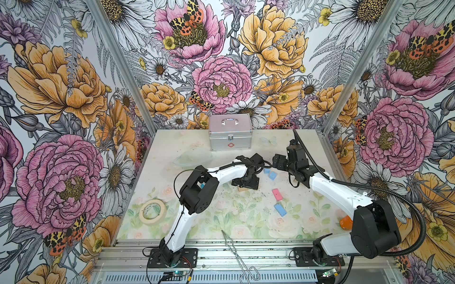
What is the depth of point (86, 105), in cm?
68.9
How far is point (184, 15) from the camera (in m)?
0.762
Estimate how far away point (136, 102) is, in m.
1.034
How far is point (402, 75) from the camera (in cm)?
72.0
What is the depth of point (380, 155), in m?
0.830
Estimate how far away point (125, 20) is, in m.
0.769
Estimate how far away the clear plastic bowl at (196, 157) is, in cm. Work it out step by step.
Actual size ≈ 23.6 cm
Edges: (176, 157), (215, 157)
Apparent size = 215 - 176 = 39 px
Focal length ≈ 180 px
Distance from the camera = focal length · actual size / apparent size = 180 · 23.6 / 39 = 108.9 cm
